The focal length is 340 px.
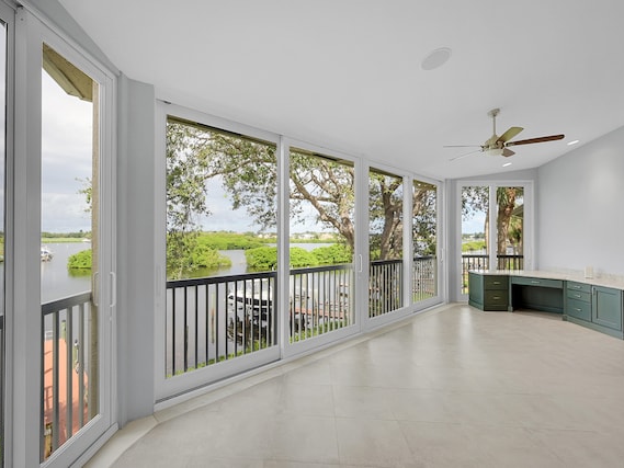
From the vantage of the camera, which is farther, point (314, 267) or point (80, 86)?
point (314, 267)

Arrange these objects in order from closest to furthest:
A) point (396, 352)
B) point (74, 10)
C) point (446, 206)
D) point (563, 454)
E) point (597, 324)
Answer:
point (74, 10), point (563, 454), point (396, 352), point (597, 324), point (446, 206)

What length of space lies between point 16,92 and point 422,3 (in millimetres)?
2204

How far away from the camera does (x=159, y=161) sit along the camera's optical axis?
271 centimetres

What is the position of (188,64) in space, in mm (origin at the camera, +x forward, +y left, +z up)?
(2319, 844, 1157)

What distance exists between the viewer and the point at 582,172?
5757 mm

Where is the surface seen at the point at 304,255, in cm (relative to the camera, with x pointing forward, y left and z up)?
(406, 9, -26)

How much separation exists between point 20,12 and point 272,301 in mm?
2887

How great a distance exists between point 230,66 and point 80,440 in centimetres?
256

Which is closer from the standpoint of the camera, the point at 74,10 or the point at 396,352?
the point at 74,10

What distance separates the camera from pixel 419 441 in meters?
2.22

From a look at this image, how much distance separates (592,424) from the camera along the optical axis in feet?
7.85

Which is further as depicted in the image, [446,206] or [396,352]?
[446,206]

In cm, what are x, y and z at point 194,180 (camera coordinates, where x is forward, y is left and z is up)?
(299, 103, 47)

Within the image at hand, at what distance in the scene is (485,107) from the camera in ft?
12.4

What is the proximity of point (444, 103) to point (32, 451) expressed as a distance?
4.06 metres

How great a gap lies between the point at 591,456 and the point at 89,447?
301 centimetres

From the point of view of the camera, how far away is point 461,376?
3.25 m

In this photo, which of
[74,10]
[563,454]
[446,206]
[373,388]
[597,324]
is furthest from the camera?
[446,206]

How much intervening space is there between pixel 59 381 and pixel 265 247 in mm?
1992

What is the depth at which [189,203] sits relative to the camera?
2953 millimetres

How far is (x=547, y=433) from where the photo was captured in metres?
2.28

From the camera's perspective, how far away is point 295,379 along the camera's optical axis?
318cm
